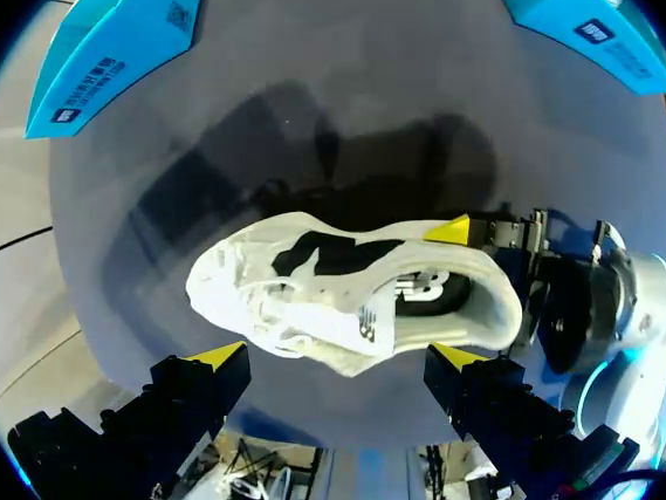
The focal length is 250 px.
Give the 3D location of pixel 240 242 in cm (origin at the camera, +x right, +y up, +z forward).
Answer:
(-7.7, 0.6, 19.6)

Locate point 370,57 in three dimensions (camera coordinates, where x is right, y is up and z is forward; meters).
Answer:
(0.035, 0.188, 0.187)

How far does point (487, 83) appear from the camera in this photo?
0.175 metres

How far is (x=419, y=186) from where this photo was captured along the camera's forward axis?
21.6cm

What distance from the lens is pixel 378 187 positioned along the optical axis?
0.725 feet

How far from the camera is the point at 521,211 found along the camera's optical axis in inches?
8.06

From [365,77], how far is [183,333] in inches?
15.68

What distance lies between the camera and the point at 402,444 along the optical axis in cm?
31.7

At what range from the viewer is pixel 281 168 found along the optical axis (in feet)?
0.744

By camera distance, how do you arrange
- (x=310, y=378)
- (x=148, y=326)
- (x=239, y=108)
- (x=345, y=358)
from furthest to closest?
(x=148, y=326), (x=310, y=378), (x=239, y=108), (x=345, y=358)

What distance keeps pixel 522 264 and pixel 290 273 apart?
0.190m

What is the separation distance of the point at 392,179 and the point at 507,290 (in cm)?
14.0

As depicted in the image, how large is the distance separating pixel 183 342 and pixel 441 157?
416 mm

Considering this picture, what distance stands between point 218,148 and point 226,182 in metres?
0.040

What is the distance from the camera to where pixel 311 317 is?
0.151m

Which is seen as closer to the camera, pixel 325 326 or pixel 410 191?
pixel 325 326

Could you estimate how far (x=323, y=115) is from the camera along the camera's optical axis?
20.9 cm

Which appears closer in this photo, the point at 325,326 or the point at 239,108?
the point at 325,326

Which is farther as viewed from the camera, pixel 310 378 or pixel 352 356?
pixel 310 378

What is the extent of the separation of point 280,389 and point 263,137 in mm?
318

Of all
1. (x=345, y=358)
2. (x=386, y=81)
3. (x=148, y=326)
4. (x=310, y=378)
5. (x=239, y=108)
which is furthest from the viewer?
(x=148, y=326)

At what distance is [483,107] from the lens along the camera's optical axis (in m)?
0.184

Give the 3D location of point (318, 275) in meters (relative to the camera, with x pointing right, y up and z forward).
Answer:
(-0.009, -0.017, 0.161)
